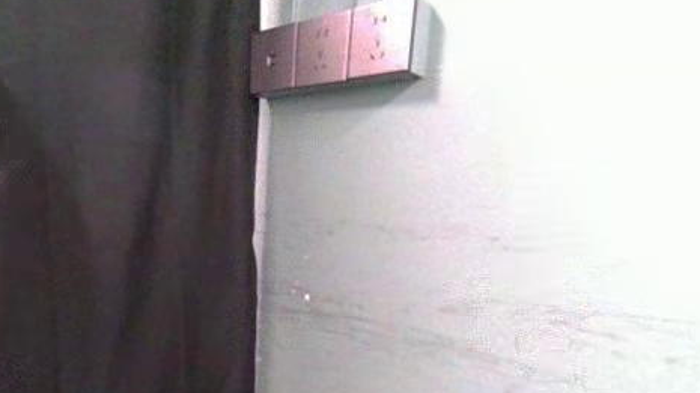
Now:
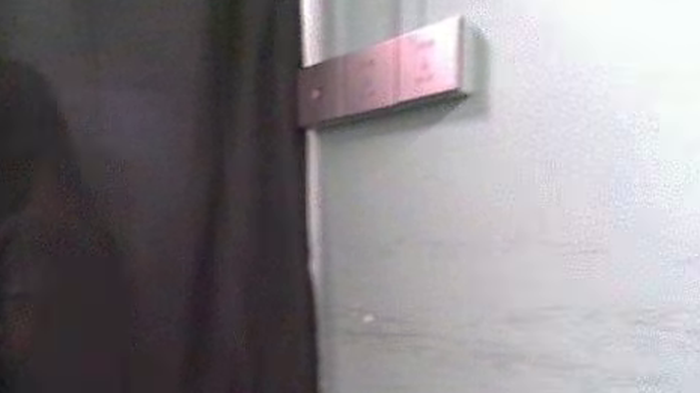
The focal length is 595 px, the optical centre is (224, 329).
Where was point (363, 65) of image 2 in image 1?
[317, 35]
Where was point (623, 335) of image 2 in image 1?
[547, 333]
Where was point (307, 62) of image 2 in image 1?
[263, 25]
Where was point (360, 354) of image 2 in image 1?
[297, 333]
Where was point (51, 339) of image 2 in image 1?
out of view
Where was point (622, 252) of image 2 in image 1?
[553, 251]
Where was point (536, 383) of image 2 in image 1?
[462, 374]
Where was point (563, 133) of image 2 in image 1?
[509, 125]
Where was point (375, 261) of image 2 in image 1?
[318, 240]
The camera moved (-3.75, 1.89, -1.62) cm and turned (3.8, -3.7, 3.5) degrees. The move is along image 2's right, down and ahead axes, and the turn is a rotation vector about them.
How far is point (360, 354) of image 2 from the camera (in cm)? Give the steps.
In image 1: (297, 333)
Lens distortion: small
Corrected for the turn = (297, 333) rotated by (-3.8, 3.7, -3.5) degrees = (338, 367)
Disparity in x = 338 - 360 = -22 px
Pixels from centre = 338 - 224 = 114 px
Depth = (focal length * move right - pixels from centre * move ahead) / disparity = (595 * (-3.75) - 114 * (-1.62)) / (-22) = (-2231.25 - (-184.68)) / (-22) = -2046.57 / (-22) = 93.0 cm
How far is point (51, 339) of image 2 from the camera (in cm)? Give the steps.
In image 1: out of view, so can't triangulate
Depth ~ 86.6 cm
